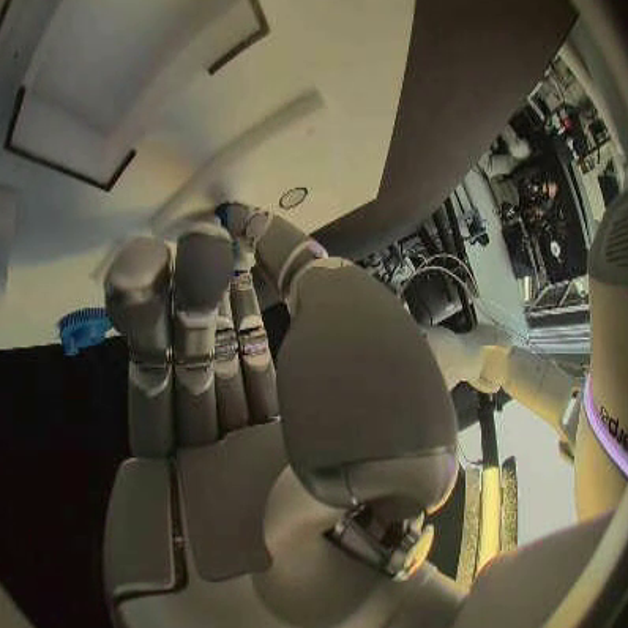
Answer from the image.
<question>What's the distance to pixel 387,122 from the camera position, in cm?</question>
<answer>11.5 cm</answer>
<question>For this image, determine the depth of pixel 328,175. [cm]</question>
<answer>14.7 cm</answer>
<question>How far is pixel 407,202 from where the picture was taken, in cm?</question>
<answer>31.0 cm</answer>
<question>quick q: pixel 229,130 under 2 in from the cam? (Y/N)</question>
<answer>N</answer>
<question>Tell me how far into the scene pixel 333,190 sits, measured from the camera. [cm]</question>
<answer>17.0 cm</answer>
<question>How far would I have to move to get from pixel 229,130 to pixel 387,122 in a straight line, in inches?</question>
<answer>4.0 in</answer>
